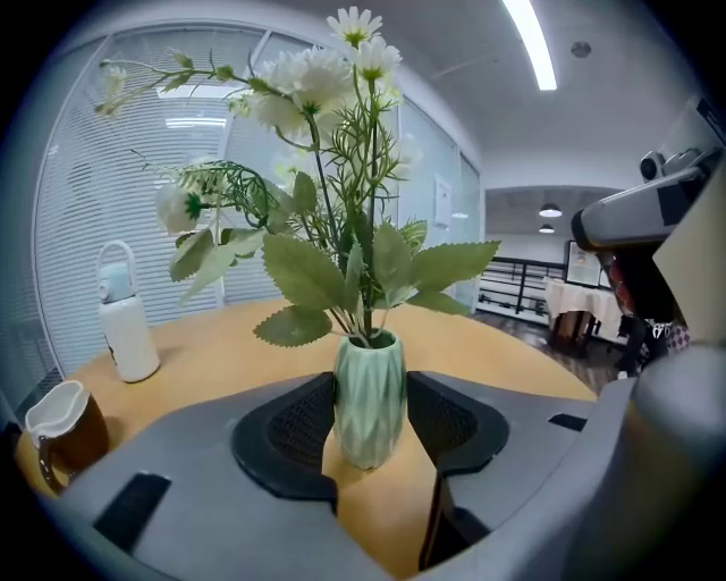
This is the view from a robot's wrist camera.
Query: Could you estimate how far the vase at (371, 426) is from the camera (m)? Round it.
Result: 0.08 m.
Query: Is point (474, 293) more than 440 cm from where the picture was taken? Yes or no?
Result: No.
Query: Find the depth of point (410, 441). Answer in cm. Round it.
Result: 14 cm.
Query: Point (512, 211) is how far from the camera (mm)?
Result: 2764 mm.
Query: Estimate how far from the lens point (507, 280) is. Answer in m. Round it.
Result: 2.48 m.
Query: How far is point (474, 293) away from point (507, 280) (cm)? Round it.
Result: 77 cm.
